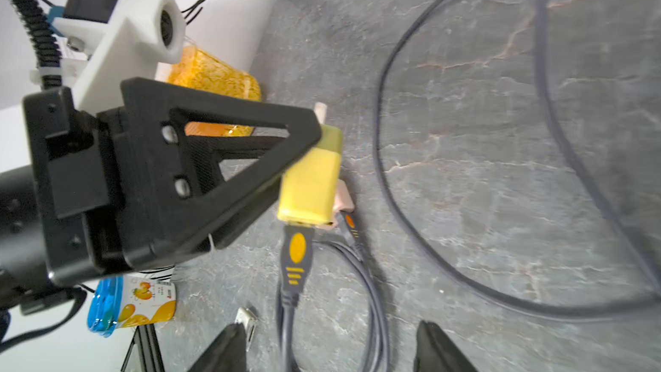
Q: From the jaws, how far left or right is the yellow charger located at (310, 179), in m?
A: For the yellow charger located at (310, 179): 0.011 meters to the left.
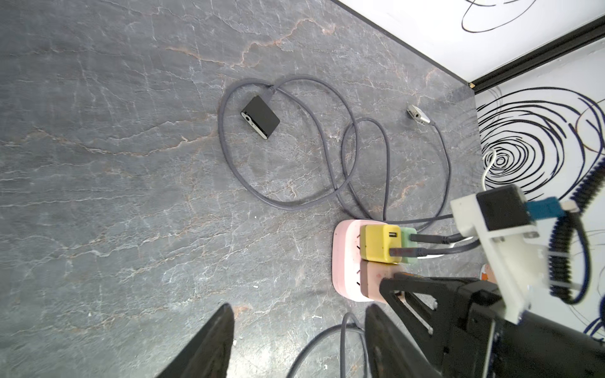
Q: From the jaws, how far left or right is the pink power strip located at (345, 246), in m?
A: For the pink power strip located at (345, 246): 0.058 meters to the right.
